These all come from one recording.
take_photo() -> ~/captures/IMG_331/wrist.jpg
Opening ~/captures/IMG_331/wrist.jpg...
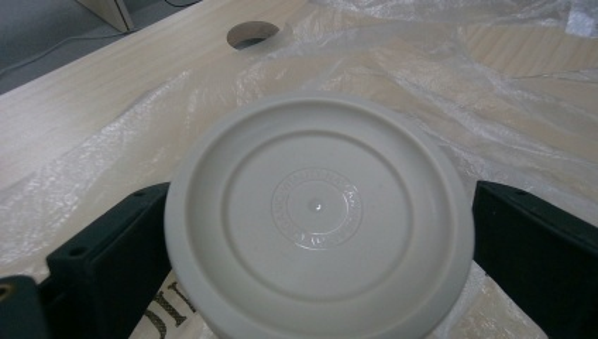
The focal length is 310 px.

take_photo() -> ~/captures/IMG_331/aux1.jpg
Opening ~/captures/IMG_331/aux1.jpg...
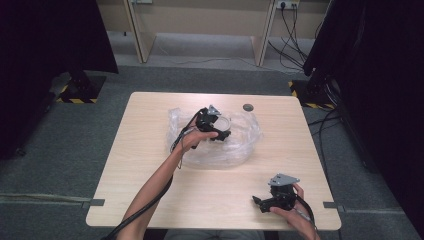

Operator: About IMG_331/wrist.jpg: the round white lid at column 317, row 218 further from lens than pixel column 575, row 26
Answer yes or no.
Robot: No
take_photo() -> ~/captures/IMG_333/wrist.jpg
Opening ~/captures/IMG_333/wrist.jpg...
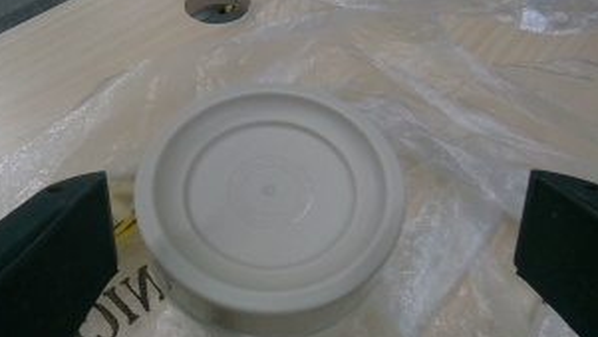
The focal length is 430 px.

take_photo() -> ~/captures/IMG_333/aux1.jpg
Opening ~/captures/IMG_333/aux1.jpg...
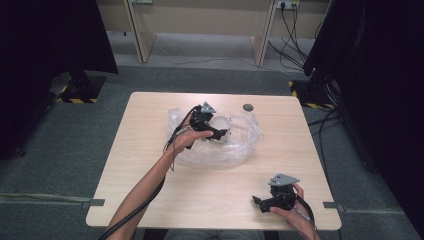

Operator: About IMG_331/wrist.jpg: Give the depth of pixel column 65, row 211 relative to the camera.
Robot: About 0.100 meters
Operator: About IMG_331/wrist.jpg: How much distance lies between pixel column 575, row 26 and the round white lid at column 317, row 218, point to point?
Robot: About 0.117 meters
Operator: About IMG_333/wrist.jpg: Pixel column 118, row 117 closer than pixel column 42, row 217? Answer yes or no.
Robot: No
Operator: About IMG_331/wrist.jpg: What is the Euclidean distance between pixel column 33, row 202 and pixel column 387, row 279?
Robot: About 0.112 meters
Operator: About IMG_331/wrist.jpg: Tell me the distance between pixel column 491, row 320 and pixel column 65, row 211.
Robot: About 0.178 meters
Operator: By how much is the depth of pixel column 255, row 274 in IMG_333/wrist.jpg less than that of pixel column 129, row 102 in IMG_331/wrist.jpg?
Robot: 0.108 meters
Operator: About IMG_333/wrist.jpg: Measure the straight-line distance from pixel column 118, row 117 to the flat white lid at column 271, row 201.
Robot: About 0.072 meters
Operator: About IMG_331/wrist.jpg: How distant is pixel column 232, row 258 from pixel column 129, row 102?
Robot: About 0.196 meters
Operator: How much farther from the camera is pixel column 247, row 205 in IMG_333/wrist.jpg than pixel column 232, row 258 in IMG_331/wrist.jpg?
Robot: 0.053 meters
